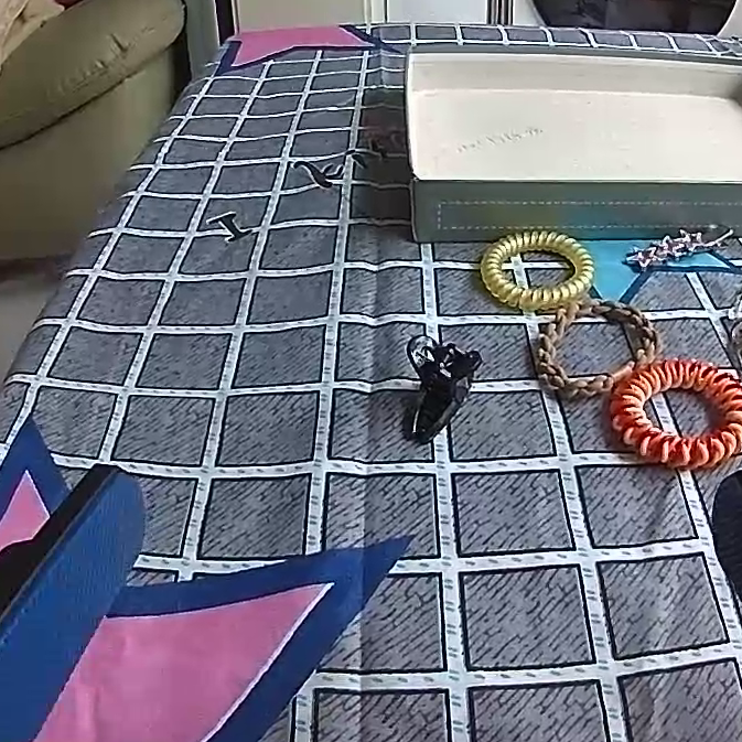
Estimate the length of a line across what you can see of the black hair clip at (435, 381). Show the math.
Physical size: about 3.6 cm
Edge pixels: (418, 439), (447, 344)
Size in the image = sqrt((447 - 418)^2 + (439 - 344)^2) = 99 px
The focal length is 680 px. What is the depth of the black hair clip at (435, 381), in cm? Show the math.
Depth = focal length * physical size / size in the image = 680 * 3.6 / 99 = 24.7 cm
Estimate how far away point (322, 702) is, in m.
0.16
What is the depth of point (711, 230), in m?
0.34
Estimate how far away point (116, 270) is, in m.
0.33
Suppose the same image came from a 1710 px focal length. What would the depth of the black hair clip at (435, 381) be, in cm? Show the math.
Depth = focal length * physical size / size in the image = 1710 * 3.6 / 99 = 62.2 cm
